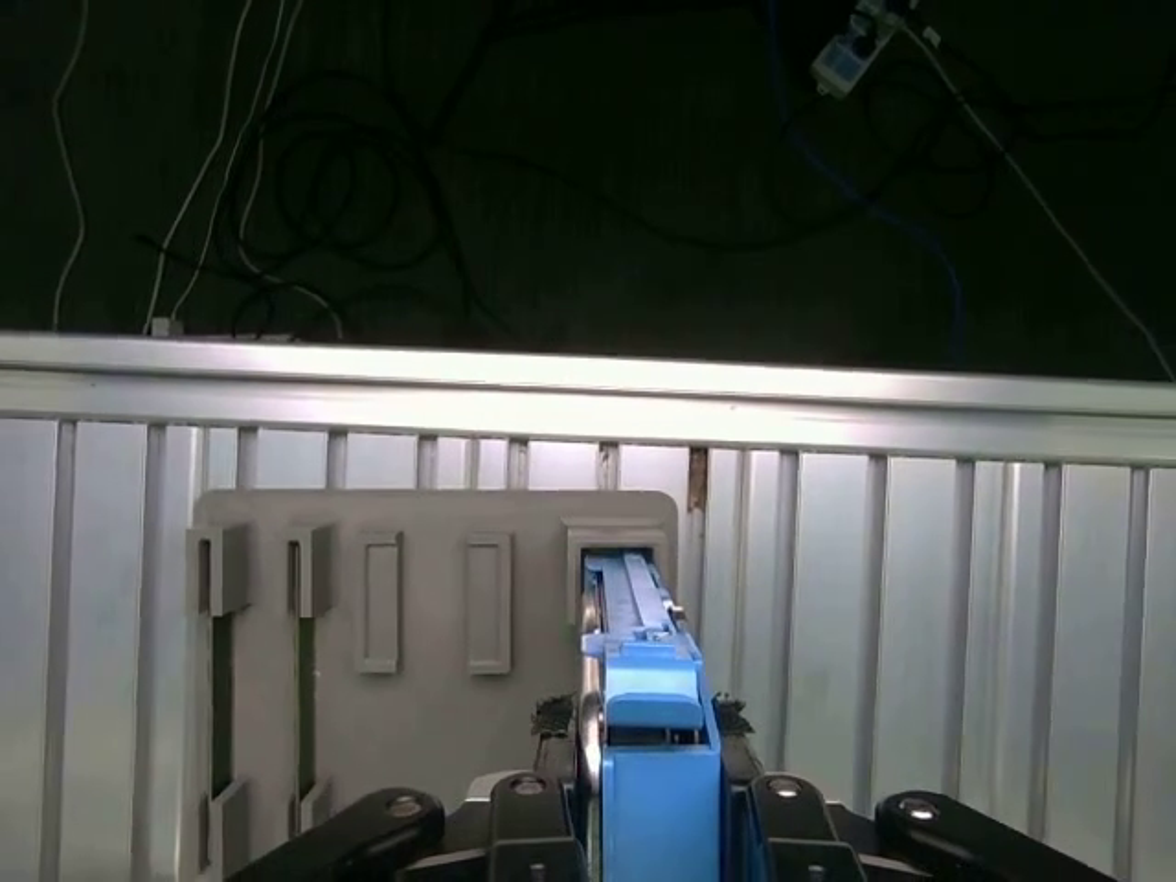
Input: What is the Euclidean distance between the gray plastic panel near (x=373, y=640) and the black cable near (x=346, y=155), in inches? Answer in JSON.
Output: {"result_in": 41.7}
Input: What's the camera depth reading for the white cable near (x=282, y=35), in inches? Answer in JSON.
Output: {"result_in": 45.6}
